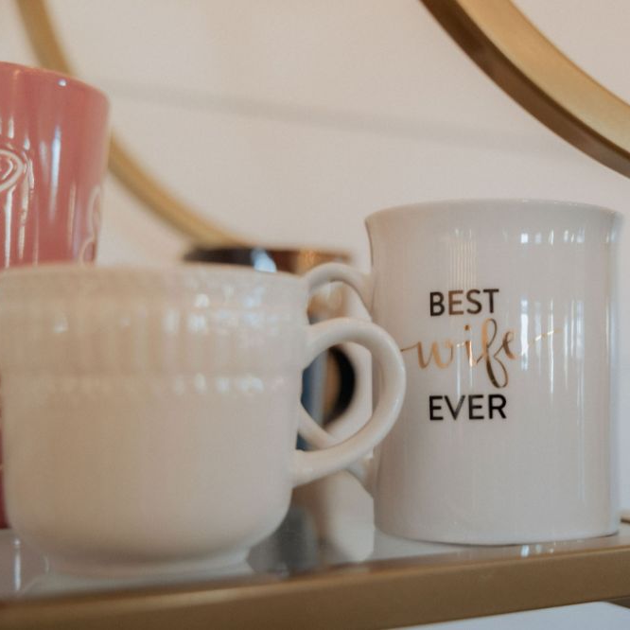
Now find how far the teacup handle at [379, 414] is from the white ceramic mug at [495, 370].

41 mm

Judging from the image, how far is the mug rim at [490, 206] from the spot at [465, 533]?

103 mm

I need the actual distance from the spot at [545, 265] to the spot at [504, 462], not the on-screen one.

64 mm

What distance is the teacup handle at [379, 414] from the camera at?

423 mm

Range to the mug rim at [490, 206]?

441 mm

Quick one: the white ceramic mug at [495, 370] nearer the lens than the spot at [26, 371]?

no

